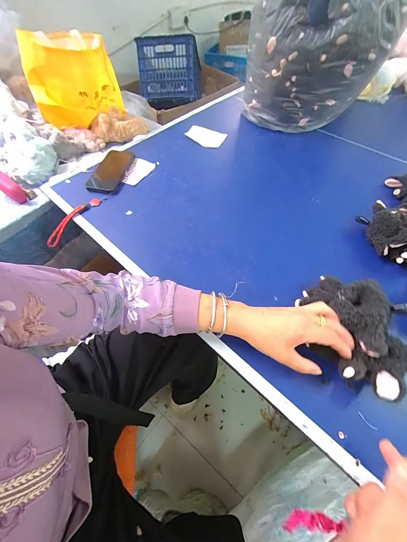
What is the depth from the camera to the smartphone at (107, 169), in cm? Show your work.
Opposite edges: (123, 150), (98, 192)
Real span parallel to the image plane: about 13.0 cm
Span in the image = sqrt((123 - 98)^2 + (192 - 150)^2) = 49 px
Focal length: about 220 px
Distance from the camera = focal length * real span / span in the image = 220 * 13.0 / 49 = 58.4 cm
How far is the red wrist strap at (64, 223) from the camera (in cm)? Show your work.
Opposite edges: (46, 245), (95, 198)
Real span parallel to the image plane: about 15.7 cm
Span in the image = sqrt((95 - 46)^2 + (245 - 198)^2) = 68 px
Distance from the camera = focal length * real span / span in the image = 220 * 15.7 / 68 = 50.8 cm
